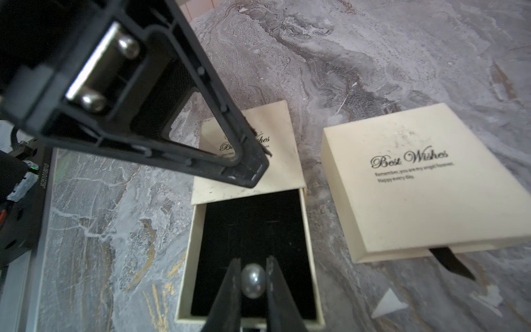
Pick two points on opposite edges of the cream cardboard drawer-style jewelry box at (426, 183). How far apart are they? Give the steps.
True span ~ 8.2 cm
Edges: (412, 109), (439, 246)
Span in the image = sqrt((439 - 412)**2 + (246 - 109)**2) = 140 px
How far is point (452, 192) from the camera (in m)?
0.094
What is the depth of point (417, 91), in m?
0.175
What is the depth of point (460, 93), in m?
0.164
